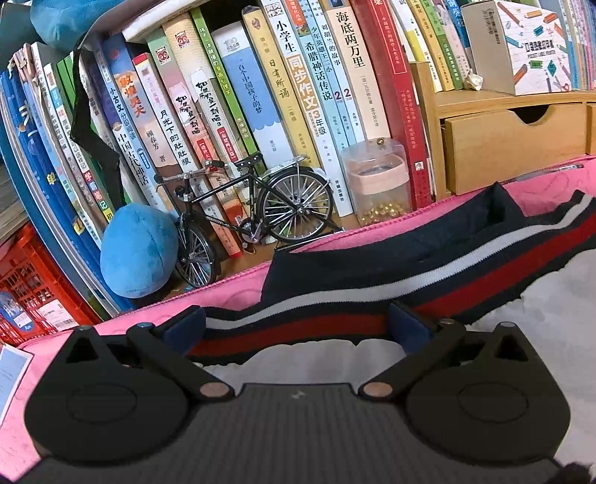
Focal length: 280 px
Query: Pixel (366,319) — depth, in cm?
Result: The camera is 12.7 cm from pixel (366,319).
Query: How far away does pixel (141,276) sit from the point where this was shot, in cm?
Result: Maybe 18.1 cm.
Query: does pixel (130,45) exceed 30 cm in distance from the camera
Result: nope
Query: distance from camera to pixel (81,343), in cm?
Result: I'd estimate 6.8 cm.
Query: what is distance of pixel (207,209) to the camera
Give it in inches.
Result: It's about 8.8 in away.
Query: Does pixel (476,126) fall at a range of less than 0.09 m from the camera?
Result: nope
